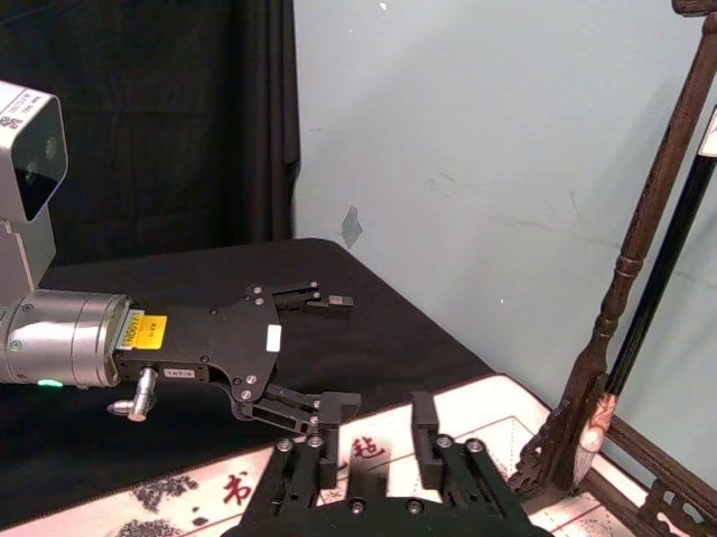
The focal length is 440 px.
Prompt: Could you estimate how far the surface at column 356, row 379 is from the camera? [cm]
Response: Somewhere near 45.1 cm.

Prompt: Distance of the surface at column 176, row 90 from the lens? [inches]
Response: Roughly 31.4 in.

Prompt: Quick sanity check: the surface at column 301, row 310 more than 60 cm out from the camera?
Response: no

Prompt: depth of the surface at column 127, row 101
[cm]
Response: 76.7 cm or so.

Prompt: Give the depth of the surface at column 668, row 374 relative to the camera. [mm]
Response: Around 335 mm.

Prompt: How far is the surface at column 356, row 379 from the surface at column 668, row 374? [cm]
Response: Around 26.8 cm, point to point.

